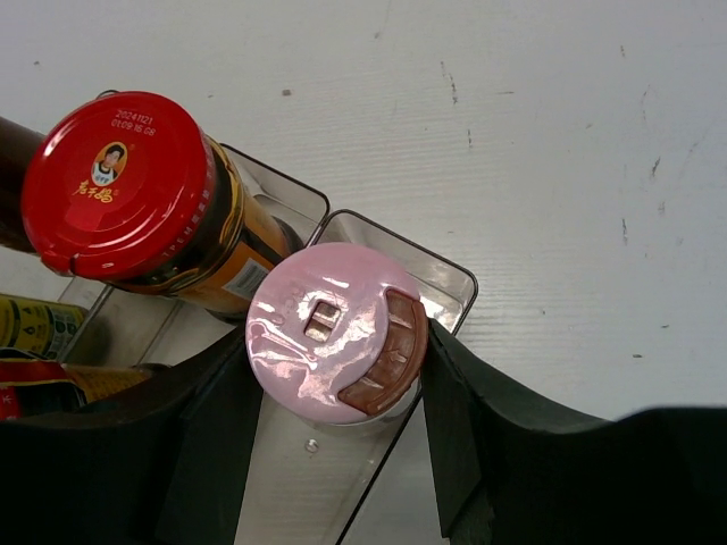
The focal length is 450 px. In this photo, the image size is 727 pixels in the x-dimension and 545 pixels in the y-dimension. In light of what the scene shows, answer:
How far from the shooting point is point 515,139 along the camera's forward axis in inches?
10.60

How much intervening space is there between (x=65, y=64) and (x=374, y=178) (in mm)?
262

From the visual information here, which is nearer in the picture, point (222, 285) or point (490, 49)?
point (222, 285)

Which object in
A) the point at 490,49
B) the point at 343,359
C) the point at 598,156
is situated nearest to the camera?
the point at 343,359

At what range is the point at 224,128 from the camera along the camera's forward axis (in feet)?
0.989

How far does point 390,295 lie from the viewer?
0.114 meters

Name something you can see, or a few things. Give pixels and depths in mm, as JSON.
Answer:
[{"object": "red lid", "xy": [119, 187], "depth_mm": 139}, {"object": "small pink-lidded bottle", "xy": [329, 329], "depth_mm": 112}]

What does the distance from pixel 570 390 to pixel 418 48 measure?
0.762 feet

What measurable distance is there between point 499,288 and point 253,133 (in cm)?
18.8

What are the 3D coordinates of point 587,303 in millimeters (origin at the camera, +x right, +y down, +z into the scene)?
(122, 13, 241)

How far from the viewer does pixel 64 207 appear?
140mm

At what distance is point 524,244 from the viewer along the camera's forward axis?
0.253 metres

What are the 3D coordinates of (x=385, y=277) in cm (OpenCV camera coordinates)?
(0.6, 0.0, 11.5)

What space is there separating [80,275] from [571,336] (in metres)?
0.226

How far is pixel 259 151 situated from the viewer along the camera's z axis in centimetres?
29.3

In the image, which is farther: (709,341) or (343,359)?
(709,341)

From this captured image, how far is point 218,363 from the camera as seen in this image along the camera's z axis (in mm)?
101

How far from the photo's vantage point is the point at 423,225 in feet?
0.870
